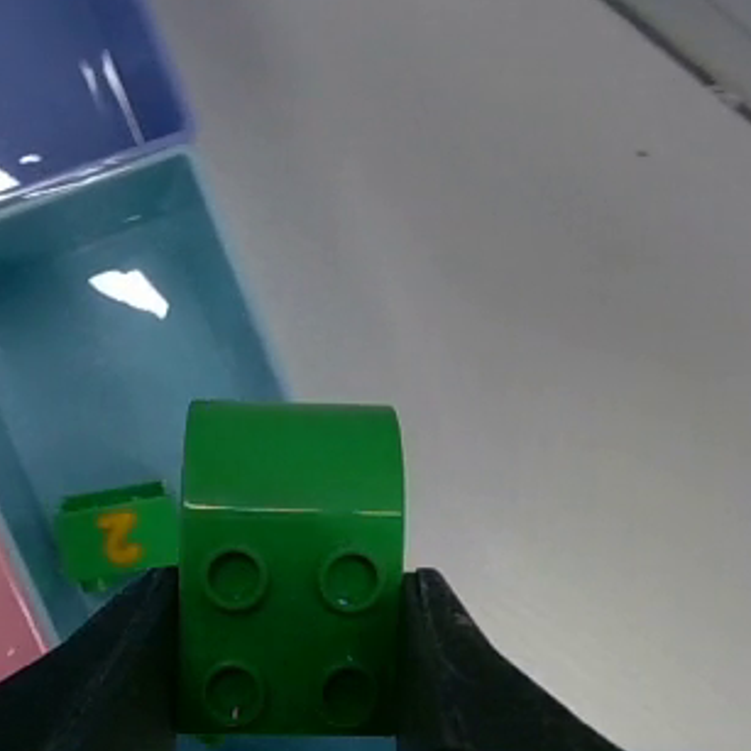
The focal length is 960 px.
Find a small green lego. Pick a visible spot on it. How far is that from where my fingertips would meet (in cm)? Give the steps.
Where the fingertips would meet: at (277, 593), depth: about 14.9 cm
Small green lego: at (292, 488), depth: about 12.9 cm
Forward = object depth - fingertip depth = 12.9 - 14.9 = -2.0 cm
Right of the fingertips: about 0.3 cm
Down from the fingertips: about -1.6 cm
Total distance = sqrt(forward^2 + right^2 + down^2) = sqrt((-2.0)^2 + 0.3^2 + (-1.6)^2) = 2.6 cm
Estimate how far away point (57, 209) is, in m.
0.224
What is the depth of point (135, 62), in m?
0.279
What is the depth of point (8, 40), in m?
0.273
